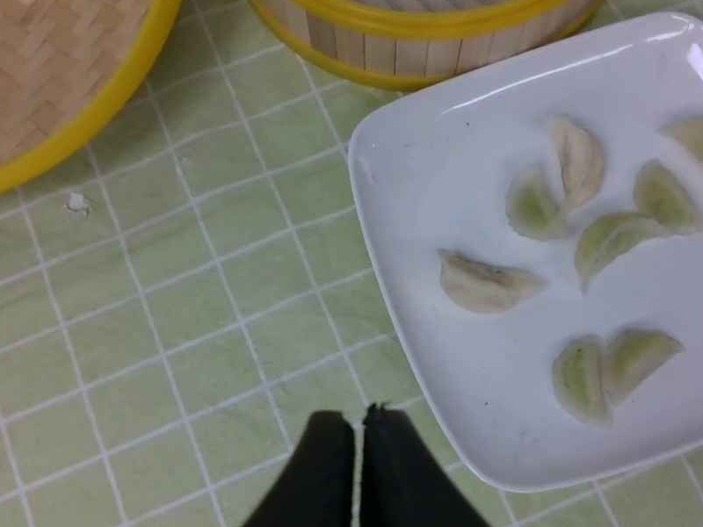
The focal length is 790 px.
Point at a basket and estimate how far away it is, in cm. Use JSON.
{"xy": [401, 14], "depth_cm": 42.3}
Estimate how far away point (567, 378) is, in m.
0.42
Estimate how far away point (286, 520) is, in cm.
8.4
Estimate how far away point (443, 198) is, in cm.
46.0
